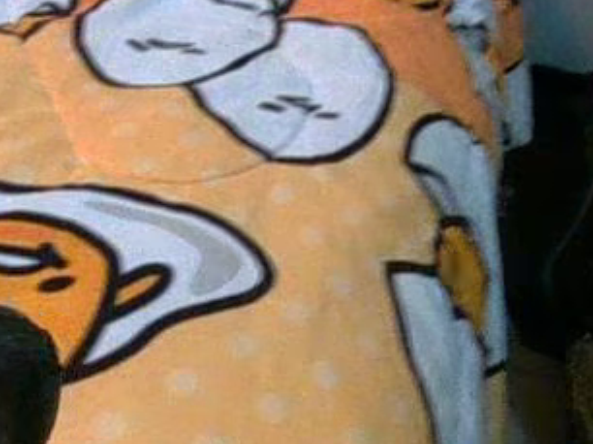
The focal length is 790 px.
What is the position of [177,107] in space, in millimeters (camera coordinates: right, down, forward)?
(-57, -54, 375)

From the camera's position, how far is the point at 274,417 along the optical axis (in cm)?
25.1

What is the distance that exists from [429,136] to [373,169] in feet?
0.204

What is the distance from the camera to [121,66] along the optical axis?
0.404m

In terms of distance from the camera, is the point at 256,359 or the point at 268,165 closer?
the point at 256,359

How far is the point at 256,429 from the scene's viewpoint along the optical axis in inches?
9.67

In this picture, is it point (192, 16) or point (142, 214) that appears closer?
point (142, 214)

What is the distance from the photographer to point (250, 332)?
0.273 metres

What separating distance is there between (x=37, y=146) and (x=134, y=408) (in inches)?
5.83

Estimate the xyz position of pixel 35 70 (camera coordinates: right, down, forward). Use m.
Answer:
(-0.132, -0.076, 0.396)

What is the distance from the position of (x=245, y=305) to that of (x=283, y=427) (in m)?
0.051

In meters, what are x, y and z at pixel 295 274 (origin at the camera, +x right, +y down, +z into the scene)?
(-0.001, 0.020, 0.300)

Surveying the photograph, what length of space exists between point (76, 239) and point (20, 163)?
57 mm

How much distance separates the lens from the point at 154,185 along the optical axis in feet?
1.065

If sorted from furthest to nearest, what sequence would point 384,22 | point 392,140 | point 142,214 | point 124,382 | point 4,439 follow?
1. point 384,22
2. point 392,140
3. point 142,214
4. point 124,382
5. point 4,439

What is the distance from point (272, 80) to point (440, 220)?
0.112 metres

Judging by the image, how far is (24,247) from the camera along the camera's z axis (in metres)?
0.290

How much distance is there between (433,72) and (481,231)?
4.03 inches

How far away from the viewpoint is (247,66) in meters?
0.415

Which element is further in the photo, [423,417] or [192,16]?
[192,16]

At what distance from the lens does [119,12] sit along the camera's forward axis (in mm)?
454

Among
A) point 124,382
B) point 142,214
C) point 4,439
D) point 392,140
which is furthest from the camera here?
point 392,140

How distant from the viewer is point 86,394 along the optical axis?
0.799 feet
